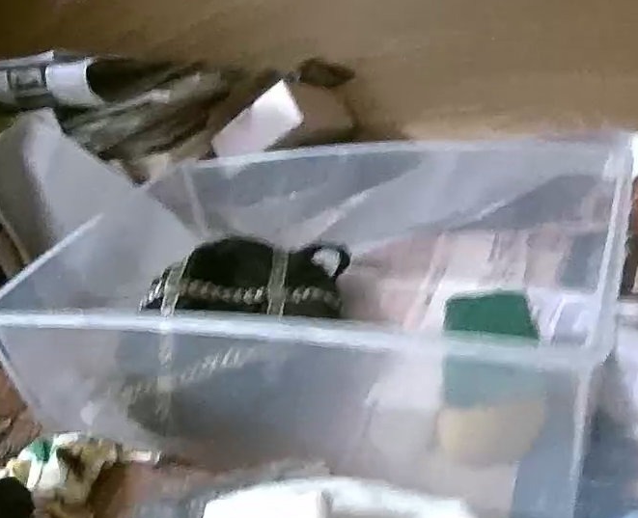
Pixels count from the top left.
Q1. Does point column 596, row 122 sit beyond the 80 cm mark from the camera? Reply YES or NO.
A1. NO

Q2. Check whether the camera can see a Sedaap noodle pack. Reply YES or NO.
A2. NO

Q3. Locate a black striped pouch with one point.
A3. column 243, row 286

